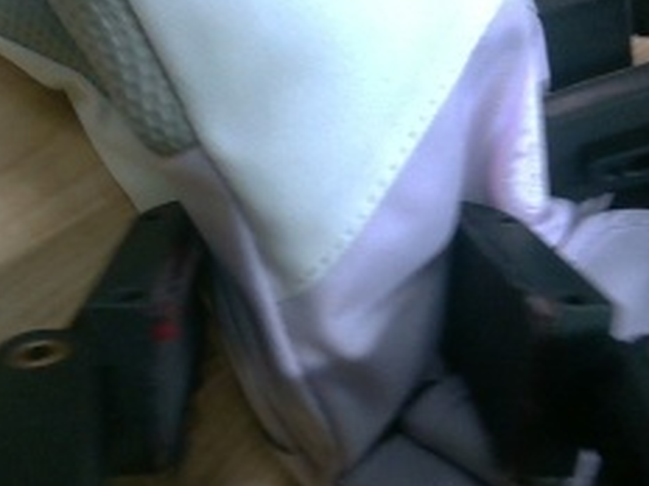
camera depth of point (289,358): 8.4 centimetres.
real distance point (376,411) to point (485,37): 5.8 centimetres.
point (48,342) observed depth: 6.7 centimetres.
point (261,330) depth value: 8.4 centimetres.
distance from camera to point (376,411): 8.9 centimetres.
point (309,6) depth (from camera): 7.7 centimetres.
